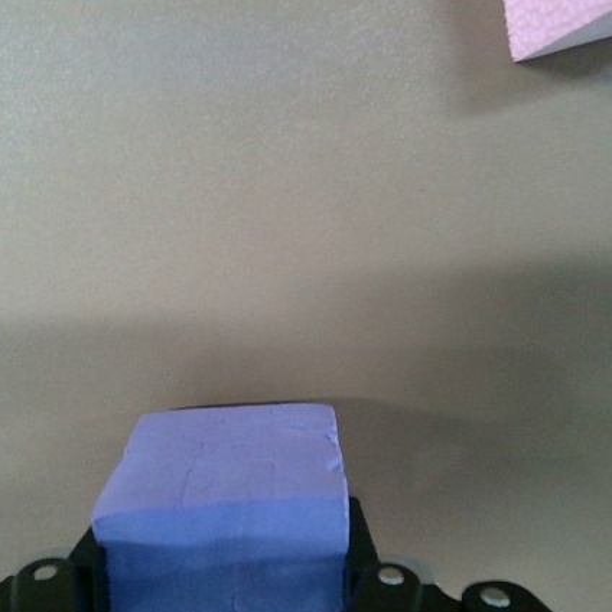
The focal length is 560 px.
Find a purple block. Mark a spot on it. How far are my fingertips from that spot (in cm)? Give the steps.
Where the fingertips would meet: pixel (235, 539), depth ≈ 16.4 cm
Purple block: pixel (223, 513), depth ≈ 12.0 cm
Ahead = object depth - fingertip depth = 12.0 - 16.4 = -4.4 cm
Right of the fingertips ≈ 0.0 cm
Down from the fingertips ≈ -2.3 cm
Straight-line distance = sqrt(ahead^2 + right^2 + down^2) = sqrt((-4.4)^2 + 0.0^2 + (-2.3)^2) = 5.0 cm
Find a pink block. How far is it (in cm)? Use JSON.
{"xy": [556, 12], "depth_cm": 13.4}
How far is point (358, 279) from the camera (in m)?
0.174
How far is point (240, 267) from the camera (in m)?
0.173
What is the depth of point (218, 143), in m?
0.164
